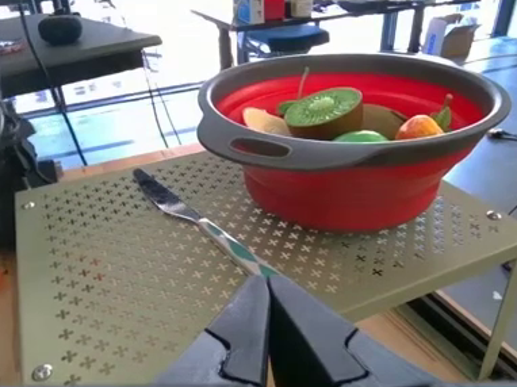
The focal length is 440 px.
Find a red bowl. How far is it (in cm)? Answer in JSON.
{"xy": [340, 187], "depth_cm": 25.0}
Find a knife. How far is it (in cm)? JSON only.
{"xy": [160, 195], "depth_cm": 34.1}
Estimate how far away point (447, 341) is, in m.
0.402
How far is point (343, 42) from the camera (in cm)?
351.7
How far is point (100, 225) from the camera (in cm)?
31.4
